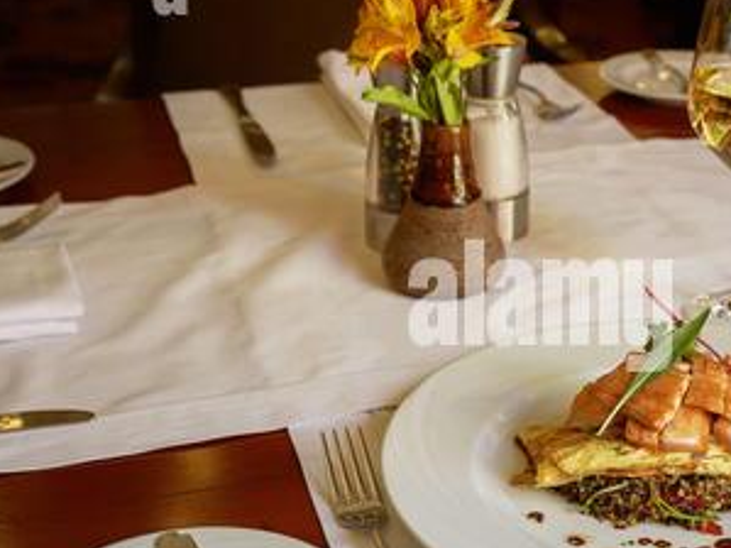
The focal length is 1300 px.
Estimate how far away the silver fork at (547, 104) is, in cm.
155.0
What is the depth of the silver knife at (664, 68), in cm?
164.2
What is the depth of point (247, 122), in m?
1.44
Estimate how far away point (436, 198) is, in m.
1.07
